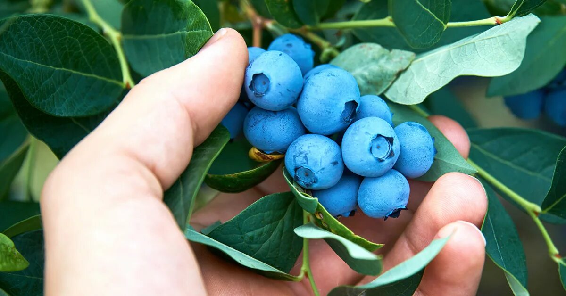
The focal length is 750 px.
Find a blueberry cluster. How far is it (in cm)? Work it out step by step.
Pixel: (329, 130)
Edge pixels: (246, 69), (407, 192)
Size in pixels = √((407 - 246)² + (192 - 69)²) = 203 px
Real size ≈ 5.0 cm
Distance = focal length · real size / size in pixels = 750 · 5.0 / 203 = 18.5 cm
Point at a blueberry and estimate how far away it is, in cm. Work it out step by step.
Pixel: (328, 101)
Edge pixels: (311, 131), (345, 71)
Size in pixels = √((345 - 311)² + (131 - 71)²) = 69 px
Real size ≈ 1.7 cm
Distance = focal length · real size / size in pixels = 750 · 1.7 / 69 = 18.5 cm
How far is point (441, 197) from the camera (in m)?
0.20
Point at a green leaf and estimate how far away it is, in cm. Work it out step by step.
Pixel: (464, 60)
Edge pixels: (386, 95), (538, 21)
Size in pixels = √((538 - 386)² + (95 - 21)²) = 169 px
Real size ≈ 4.3 cm
Distance = focal length · real size / size in pixels = 750 · 4.3 / 169 = 19.1 cm
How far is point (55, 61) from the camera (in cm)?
20.0
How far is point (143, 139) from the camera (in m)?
0.17
